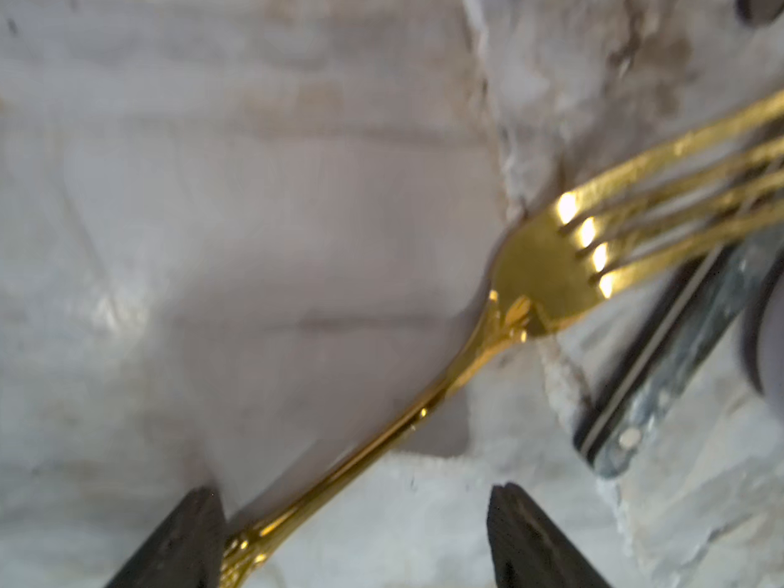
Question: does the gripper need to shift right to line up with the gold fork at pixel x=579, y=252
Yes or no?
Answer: yes

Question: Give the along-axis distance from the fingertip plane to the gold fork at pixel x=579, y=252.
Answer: The gold fork at pixel x=579, y=252 is 0.8 inches ahead.

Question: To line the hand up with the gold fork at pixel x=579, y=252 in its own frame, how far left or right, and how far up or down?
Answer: Go 1.9 inches to the right and 2.0 inches up.

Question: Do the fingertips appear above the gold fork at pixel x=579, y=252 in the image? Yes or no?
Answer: No.

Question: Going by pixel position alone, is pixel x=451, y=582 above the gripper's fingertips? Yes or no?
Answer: No.

